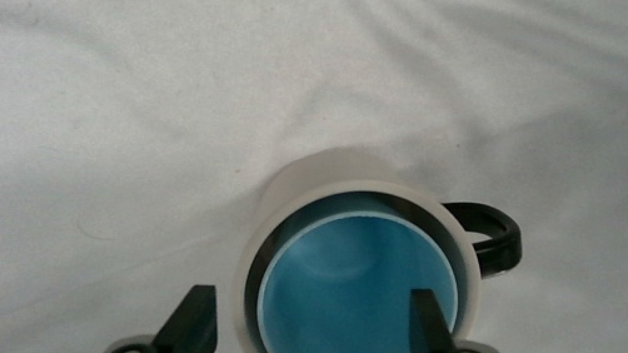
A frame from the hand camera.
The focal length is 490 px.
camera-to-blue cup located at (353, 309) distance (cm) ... 23.0
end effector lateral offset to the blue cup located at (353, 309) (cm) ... right: 1.5
